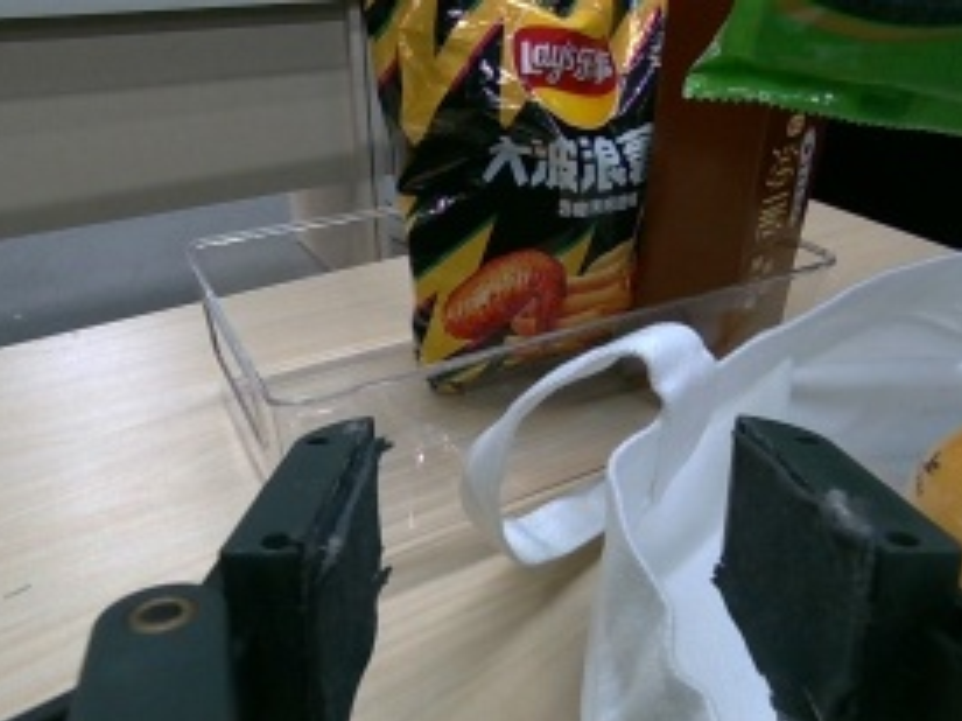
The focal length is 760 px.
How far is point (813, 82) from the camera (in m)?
0.205
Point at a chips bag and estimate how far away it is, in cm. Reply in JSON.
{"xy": [515, 78], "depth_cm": 29.8}
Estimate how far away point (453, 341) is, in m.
0.358
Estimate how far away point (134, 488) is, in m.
0.320
